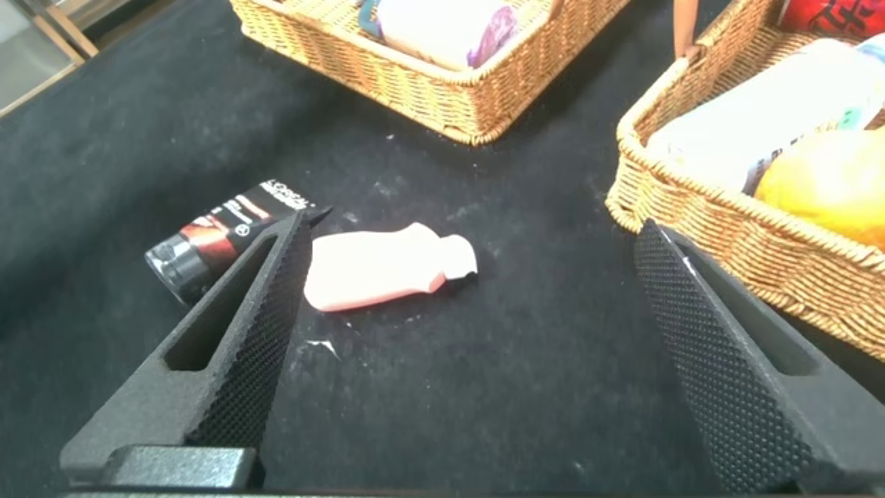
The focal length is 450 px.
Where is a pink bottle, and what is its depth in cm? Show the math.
Location: (374, 267)
Edges: (381, 232), (394, 298)
Size in pixels = sqrt((394 - 381)**2 + (298 - 232)**2) = 67 px
True size ~ 4.7 cm
Depth = focal length * true size / size in pixels = 450 * 4.7 / 67 = 31.6 cm
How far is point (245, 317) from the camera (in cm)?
9.2
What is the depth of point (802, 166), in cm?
22.4
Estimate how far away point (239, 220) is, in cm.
34.4
